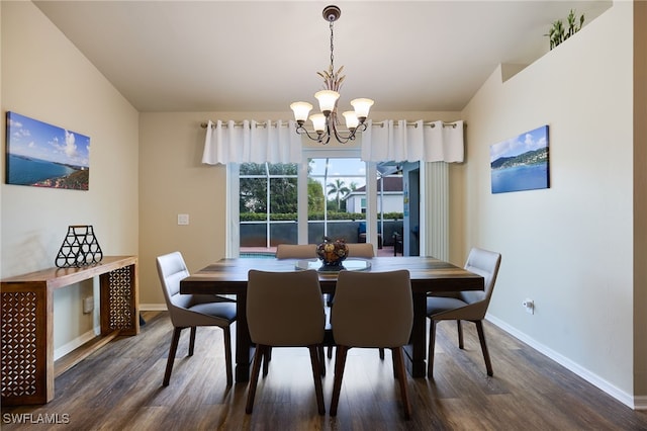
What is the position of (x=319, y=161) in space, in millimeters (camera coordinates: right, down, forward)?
(-43, -664, 4035)

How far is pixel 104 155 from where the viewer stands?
3.24m

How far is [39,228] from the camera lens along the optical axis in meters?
2.46

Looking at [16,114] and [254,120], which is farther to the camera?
[254,120]

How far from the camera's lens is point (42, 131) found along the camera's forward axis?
8.02ft

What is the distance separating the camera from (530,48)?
2986 millimetres

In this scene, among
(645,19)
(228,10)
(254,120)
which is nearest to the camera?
(645,19)

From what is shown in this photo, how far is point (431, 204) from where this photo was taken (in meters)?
3.93

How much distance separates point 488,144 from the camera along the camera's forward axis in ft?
11.2

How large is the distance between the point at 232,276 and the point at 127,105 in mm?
2720

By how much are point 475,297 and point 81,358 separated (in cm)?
311

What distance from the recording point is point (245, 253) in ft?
13.6

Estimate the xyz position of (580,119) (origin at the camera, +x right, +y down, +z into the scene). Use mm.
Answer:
(1807, -671, 2307)

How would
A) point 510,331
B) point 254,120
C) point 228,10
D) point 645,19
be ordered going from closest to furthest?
point 645,19, point 228,10, point 510,331, point 254,120

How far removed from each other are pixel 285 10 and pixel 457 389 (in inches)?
119

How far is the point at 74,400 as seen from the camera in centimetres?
205

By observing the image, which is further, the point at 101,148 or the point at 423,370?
the point at 101,148

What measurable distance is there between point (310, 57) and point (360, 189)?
163 cm

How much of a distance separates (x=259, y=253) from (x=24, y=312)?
7.84 feet

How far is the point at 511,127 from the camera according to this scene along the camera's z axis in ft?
10.1

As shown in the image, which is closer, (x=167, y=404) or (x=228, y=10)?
(x=167, y=404)

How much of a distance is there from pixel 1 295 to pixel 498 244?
3976mm

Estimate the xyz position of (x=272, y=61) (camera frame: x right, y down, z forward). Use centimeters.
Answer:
(-48, -146, 312)
